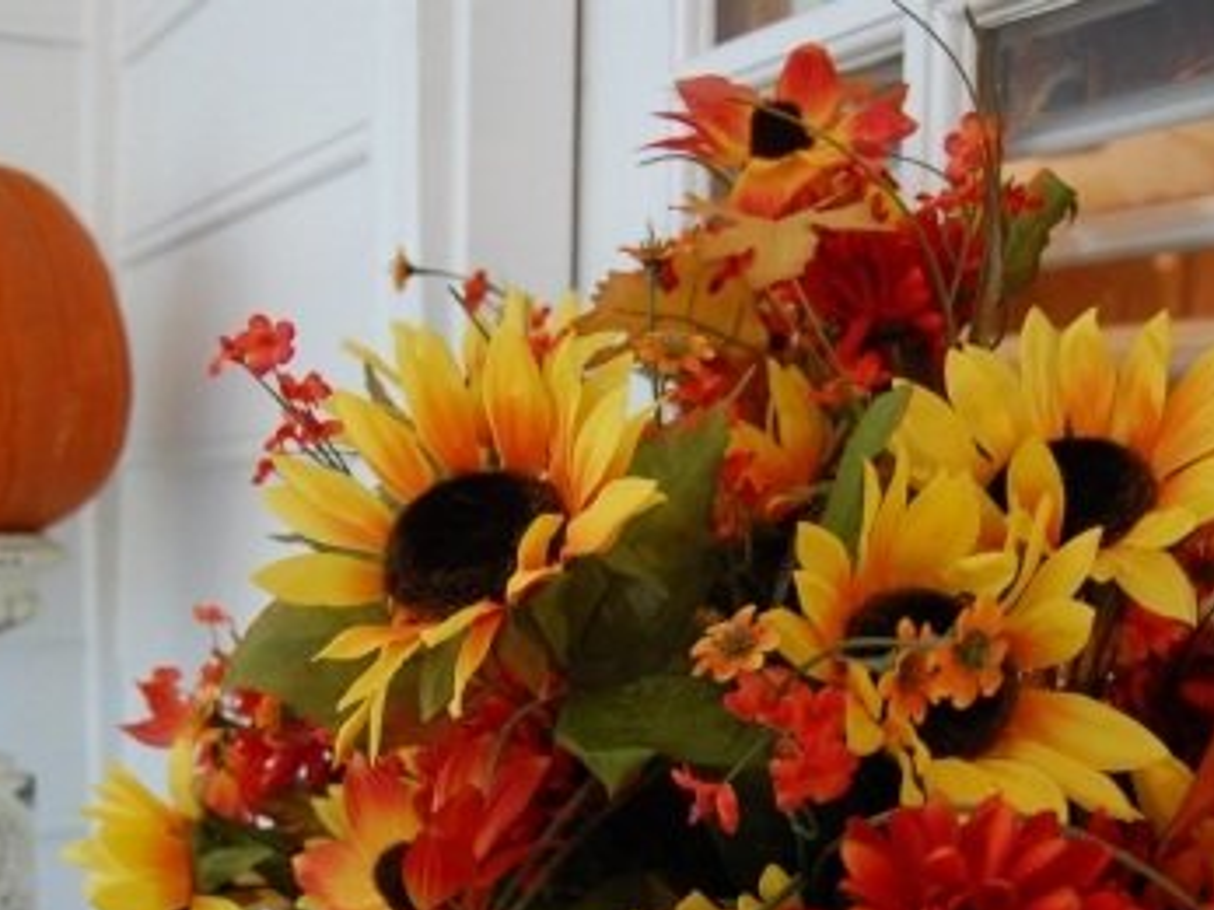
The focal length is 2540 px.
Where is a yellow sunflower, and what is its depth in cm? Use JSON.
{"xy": [456, 498], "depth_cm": 89.4}
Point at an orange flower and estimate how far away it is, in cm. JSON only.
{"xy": [411, 876], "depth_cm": 89.4}
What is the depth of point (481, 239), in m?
1.54
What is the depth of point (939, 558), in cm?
84.3
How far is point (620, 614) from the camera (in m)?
0.90
